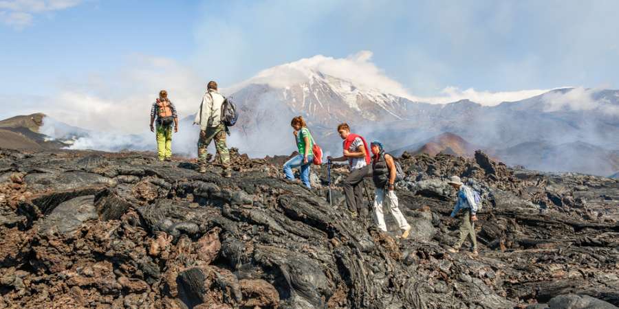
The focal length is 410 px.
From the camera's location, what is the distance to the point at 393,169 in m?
8.05

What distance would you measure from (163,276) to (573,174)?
30.6 meters

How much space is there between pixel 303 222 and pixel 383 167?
2.07 meters

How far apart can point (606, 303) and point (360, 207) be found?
4.12 metres

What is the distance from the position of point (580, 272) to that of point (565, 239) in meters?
2.48

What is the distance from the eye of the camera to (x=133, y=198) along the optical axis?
24.7ft

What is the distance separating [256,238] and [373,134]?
6913cm

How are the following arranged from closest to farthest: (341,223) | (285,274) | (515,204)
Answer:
(285,274), (341,223), (515,204)

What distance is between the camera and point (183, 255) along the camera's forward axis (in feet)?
21.2

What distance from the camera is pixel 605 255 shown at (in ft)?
29.7

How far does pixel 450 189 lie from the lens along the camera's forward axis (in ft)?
48.7

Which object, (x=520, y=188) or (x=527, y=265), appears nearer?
(x=527, y=265)

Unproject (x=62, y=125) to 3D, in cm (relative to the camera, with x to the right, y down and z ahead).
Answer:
(-2793, -330, 4603)

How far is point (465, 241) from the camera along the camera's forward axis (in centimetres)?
1034

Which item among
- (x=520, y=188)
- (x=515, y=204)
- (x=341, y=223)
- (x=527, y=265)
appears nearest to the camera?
(x=341, y=223)

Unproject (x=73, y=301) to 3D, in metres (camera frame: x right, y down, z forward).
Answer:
(-3.54, 2.20, 6.11)

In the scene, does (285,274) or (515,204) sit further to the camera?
(515,204)

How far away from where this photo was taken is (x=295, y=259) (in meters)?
6.13

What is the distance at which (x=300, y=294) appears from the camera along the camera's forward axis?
570 cm

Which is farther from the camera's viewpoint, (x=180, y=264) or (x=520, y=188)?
(x=520, y=188)

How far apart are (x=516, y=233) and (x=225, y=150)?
8.08 metres

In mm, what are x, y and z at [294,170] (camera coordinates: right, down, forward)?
(-551, 602, 15180)

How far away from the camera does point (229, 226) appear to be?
677 cm
